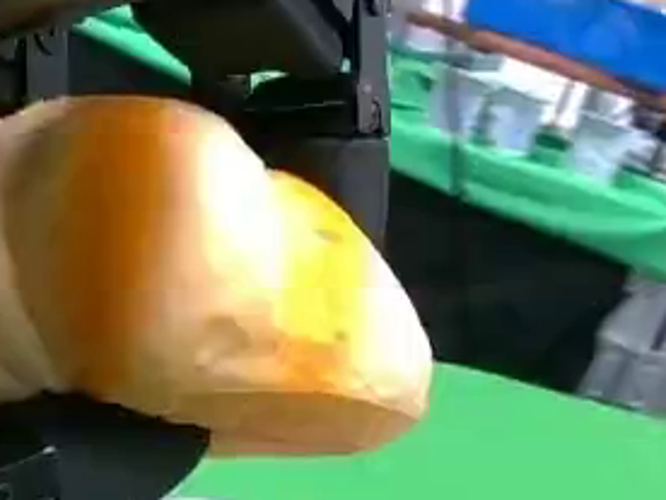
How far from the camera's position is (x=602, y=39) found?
0.95 meters

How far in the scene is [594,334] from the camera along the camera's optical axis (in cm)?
92.7

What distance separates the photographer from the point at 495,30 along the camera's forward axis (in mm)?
986

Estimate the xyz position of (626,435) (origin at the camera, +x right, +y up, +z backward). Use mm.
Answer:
(165, -105, -559)

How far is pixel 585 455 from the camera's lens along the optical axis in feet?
1.68

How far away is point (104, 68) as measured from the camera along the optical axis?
85.9 centimetres

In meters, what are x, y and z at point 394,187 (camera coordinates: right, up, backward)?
(0.055, 0.058, -0.879)

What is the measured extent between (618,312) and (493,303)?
0.388 ft

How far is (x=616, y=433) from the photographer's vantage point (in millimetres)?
553

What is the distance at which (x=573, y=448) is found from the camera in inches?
20.22

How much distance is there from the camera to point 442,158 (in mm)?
866

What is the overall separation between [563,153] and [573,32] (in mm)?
121

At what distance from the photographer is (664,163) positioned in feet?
3.64

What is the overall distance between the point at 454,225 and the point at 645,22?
276 millimetres

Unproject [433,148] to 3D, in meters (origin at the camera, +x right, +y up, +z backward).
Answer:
(0.088, 0.092, -0.863)

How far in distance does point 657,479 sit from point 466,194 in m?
0.40
